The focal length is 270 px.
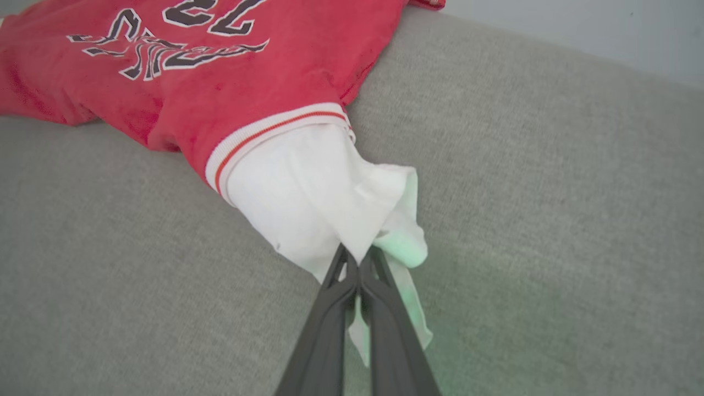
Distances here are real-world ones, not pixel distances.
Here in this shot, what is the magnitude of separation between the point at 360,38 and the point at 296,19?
0.049 m

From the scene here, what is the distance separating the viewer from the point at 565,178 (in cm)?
16.2

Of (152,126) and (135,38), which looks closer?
(152,126)

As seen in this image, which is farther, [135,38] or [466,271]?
[135,38]

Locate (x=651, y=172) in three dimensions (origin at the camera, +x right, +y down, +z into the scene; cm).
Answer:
(18.9, -1.6, 16.2)

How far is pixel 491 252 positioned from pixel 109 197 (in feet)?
0.814

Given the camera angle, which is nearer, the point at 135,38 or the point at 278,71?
the point at 278,71

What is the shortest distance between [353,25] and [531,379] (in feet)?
0.813

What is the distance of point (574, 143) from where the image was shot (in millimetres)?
172

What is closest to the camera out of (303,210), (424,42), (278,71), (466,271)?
(303,210)

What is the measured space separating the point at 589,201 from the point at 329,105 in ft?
0.528

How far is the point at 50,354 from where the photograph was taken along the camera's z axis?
157 millimetres

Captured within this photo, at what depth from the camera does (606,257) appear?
0.472 ft

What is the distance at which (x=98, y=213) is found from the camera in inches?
7.10

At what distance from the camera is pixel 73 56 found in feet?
0.647

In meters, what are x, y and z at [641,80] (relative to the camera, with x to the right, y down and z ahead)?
(0.221, -0.090, 0.195)

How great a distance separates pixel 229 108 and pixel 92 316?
15.2 centimetres

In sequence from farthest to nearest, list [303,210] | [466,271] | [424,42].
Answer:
[424,42] > [466,271] > [303,210]

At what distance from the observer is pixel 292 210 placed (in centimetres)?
11.4

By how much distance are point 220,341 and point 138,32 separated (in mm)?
264

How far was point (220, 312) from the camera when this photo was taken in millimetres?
150

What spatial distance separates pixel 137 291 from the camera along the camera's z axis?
0.524 ft

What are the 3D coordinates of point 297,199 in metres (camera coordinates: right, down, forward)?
(-0.022, 0.001, 0.114)
